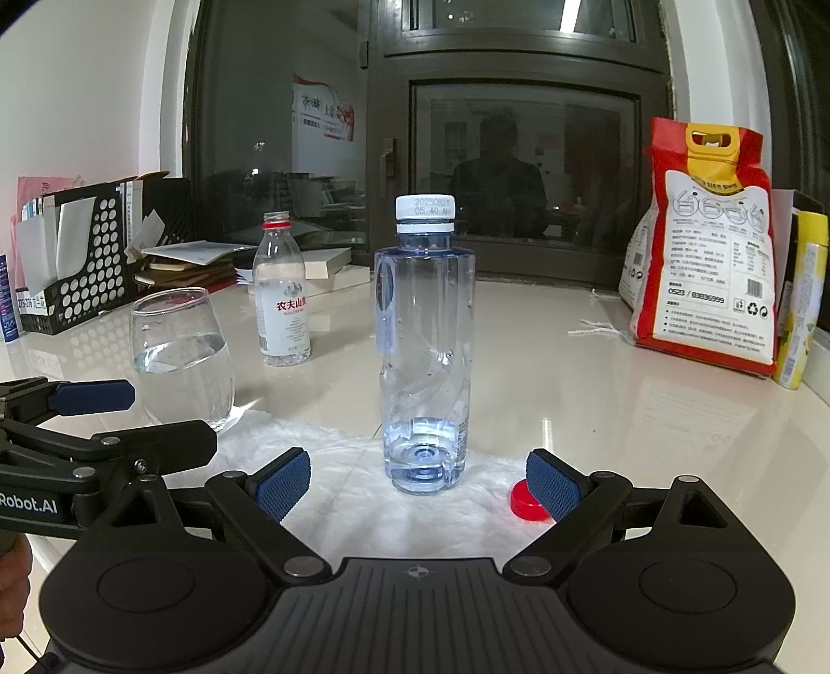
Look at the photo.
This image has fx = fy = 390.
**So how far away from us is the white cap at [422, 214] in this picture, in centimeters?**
Approx. 19.0 cm.

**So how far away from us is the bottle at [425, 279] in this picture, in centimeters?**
Approx. 19.7 cm.

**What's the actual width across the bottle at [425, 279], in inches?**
Approx. 2.1 in.

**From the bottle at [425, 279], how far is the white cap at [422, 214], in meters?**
Approx. 0.035 m.

